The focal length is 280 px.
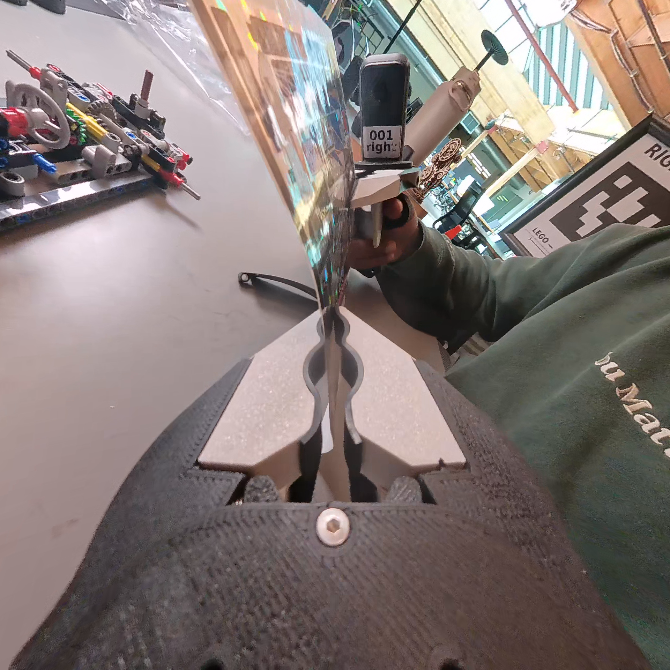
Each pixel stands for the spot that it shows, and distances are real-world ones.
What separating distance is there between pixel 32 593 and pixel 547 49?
6744 millimetres

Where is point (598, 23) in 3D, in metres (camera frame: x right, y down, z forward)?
(3.131, -3.700, 3.343)

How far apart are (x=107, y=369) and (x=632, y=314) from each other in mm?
390

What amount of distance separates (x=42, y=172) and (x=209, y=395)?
7.75 inches

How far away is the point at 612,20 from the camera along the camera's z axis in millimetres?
3302

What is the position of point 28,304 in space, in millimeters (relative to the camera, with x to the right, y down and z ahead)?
(-139, -14, 127)

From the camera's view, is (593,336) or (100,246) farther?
(593,336)

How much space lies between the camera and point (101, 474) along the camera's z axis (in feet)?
0.363

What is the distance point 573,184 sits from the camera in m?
0.609

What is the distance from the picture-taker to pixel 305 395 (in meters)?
0.082

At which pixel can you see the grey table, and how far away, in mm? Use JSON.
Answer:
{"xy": [109, 290], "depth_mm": 154}

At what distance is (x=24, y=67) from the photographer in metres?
0.185

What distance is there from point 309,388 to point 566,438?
9.47 inches

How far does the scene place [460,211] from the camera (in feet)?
10.811

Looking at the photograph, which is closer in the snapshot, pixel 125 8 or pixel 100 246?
pixel 100 246

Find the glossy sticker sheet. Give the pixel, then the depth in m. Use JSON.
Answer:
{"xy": [315, 145], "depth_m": 0.116}

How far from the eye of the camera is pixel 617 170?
56.6 cm

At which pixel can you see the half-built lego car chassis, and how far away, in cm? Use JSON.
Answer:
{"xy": [87, 134], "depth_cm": 18.1}

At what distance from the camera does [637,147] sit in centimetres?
54.8

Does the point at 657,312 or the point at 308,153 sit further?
the point at 657,312
